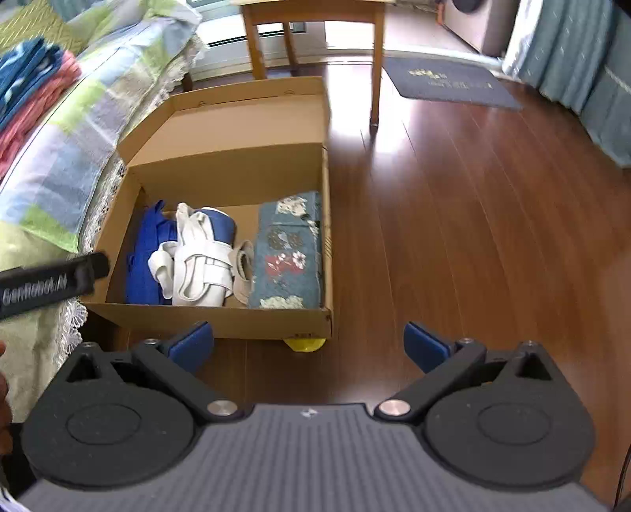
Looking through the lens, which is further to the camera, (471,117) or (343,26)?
(343,26)

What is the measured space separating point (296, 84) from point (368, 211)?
1.019 feet

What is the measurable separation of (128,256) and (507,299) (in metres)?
0.688

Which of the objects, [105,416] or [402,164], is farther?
[402,164]

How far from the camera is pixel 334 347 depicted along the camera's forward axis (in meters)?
0.490

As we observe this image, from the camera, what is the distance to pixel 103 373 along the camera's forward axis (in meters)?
0.062

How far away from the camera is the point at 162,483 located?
3.4 centimetres

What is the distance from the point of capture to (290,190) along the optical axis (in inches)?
17.63

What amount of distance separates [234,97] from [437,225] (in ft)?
1.645

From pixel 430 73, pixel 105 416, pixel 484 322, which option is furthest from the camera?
pixel 430 73

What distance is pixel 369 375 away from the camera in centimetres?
46.2

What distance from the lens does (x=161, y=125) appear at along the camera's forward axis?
45.2 centimetres

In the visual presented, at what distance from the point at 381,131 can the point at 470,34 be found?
140.2cm

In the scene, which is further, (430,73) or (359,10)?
(430,73)

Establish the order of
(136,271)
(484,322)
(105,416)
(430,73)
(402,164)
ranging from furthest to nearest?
(430,73)
(402,164)
(484,322)
(136,271)
(105,416)

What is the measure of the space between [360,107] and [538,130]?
2.324 feet

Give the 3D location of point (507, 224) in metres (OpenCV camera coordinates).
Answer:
(0.466, -0.088, 0.599)

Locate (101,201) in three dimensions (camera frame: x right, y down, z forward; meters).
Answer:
(-0.411, -0.116, 0.454)

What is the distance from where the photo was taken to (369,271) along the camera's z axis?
0.564 m

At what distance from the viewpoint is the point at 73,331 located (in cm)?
35.1

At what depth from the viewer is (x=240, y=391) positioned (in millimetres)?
457

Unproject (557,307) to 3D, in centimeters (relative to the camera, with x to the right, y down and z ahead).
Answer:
(54.4, 10.4, 48.8)

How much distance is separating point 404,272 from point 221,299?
358 millimetres
